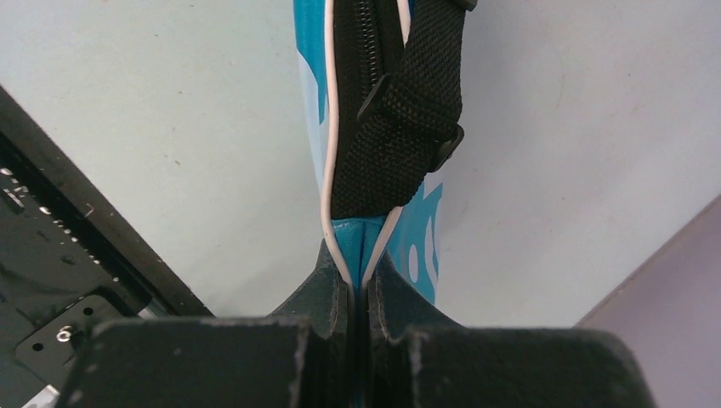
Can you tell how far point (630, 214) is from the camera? Depth: 42.3 centimetres.
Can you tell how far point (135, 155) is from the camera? Depth: 26.9 centimetres.
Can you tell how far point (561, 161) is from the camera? Depth: 38.1 centimetres.
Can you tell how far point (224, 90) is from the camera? Depth: 27.9 centimetres.
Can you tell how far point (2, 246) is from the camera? Depth: 25.2 centimetres.
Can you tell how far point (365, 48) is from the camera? Depth: 10.7 centimetres.
